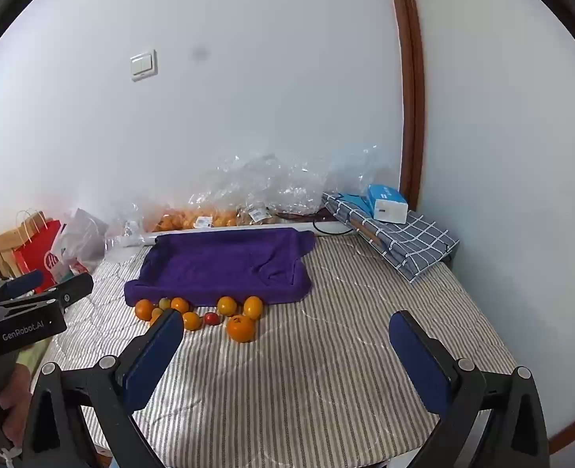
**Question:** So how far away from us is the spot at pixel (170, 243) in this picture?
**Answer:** Close to 570 mm.

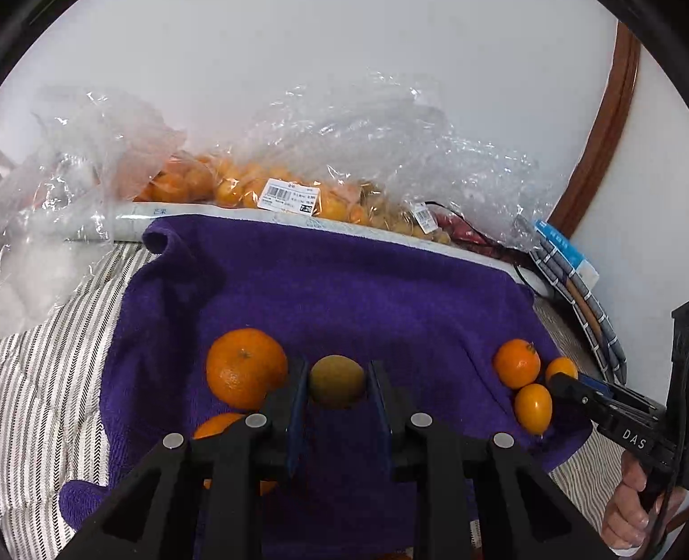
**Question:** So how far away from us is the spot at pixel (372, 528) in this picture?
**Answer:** Close to 95 mm.

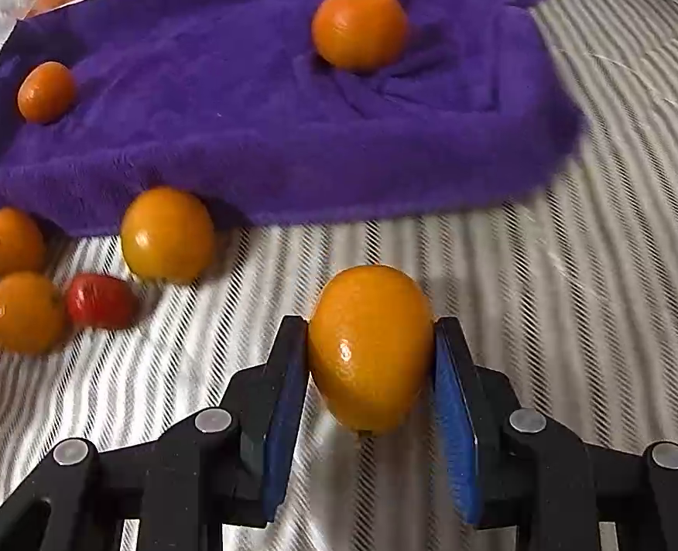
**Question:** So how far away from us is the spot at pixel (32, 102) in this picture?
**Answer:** Close to 238 mm.

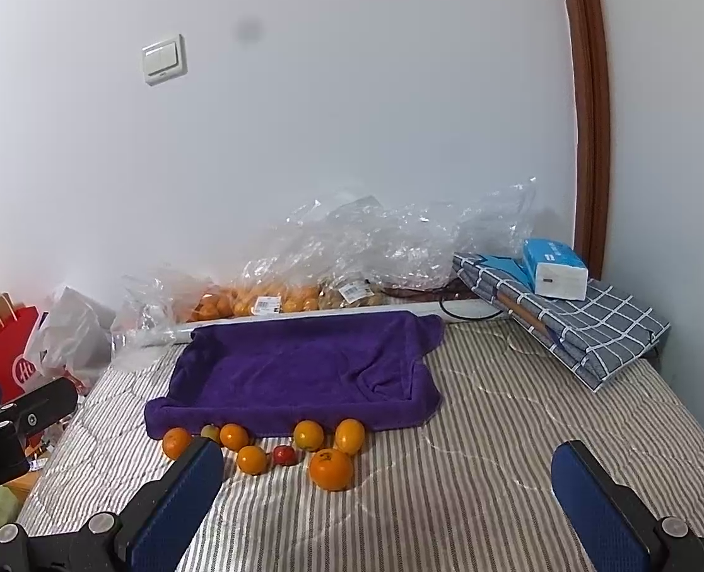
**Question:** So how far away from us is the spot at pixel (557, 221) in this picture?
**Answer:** Close to 725 mm.

